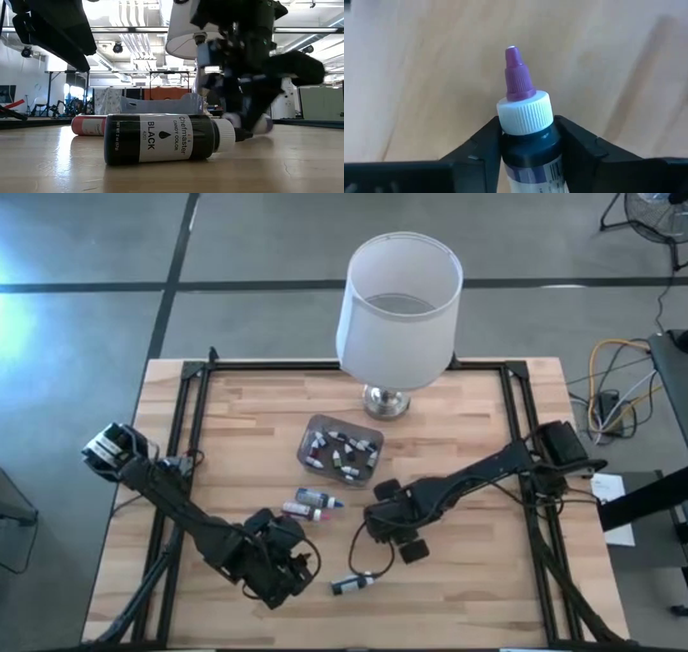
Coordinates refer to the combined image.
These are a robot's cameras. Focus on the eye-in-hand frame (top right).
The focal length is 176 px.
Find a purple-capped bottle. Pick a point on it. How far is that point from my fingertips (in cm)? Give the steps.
Where the fingertips would meet: at (532, 126), depth ≈ 10.9 cm
Purple-capped bottle: at (524, 113), depth ≈ 8.0 cm
Ahead = object depth - fingertip depth = 8.0 - 10.9 = -2.9 cm
Right of the fingertips ≈ -0.6 cm
Down from the fingertips ≈ -1.1 cm
Total distance = √(ahead² + right² + down²) = √((-2.9)² + (-0.6)² + (-1.1)²) = 3.2 cm
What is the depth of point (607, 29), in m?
0.113
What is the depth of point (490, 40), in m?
0.108
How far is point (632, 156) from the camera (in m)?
0.063
